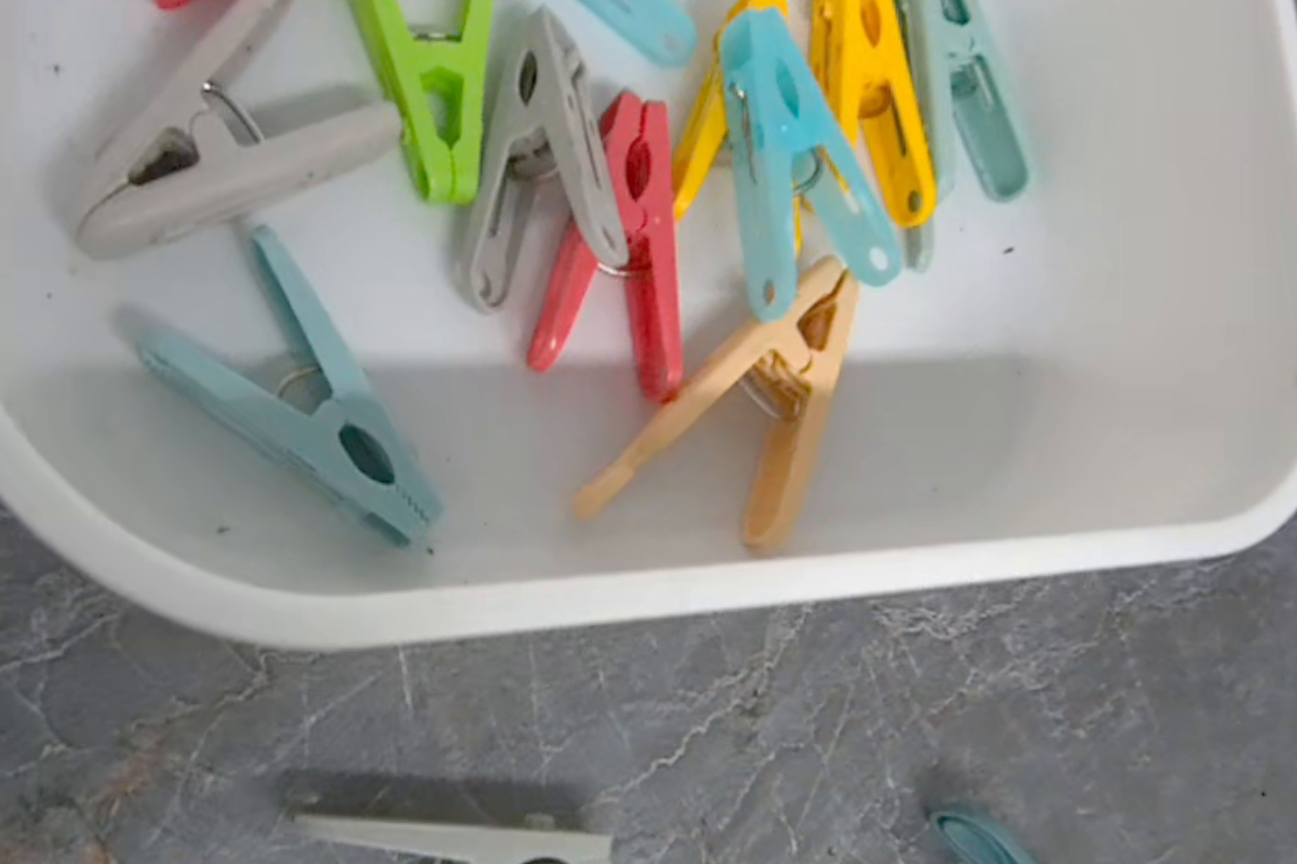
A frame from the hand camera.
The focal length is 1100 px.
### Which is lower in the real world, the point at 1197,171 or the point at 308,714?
the point at 308,714

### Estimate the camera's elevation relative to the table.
roughly 0.190 m

